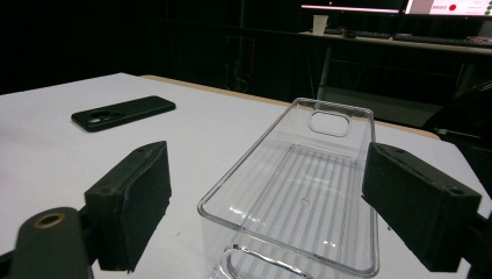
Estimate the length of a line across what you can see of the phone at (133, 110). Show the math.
True size ≈ 16.3 cm
Opposite edges: (76, 124), (173, 102)
Apparent size = √((173 - 76)² + (124 - 102)²) = 99 px
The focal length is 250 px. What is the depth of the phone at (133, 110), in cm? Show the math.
Depth = focal length × true size / apparent size = 250 × 16.3 / 99 = 41.2 cm
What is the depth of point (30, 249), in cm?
4.9
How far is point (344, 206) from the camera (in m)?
0.263
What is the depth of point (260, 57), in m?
2.081
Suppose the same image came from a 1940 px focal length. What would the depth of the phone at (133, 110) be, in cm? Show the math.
Depth = focal length × true size / apparent size = 1940 × 16.3 / 99 = 319.4 cm
